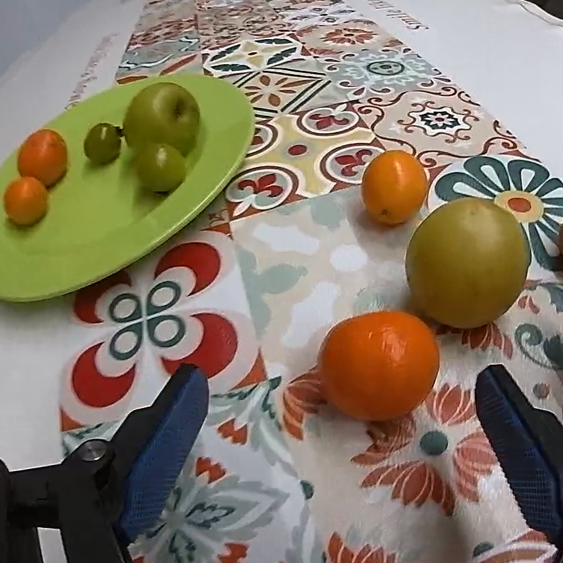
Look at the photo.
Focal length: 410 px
For the large yellow-green fruit and the green apple, whose distance to the camera is larger? Answer: green apple
gripper aperture needed for the large yellow-green fruit? Answer in m. Leave out the unit. Answer: 0.046
Say the depth of the green plate. Answer in m. Leave out the unit. Answer: 0.177
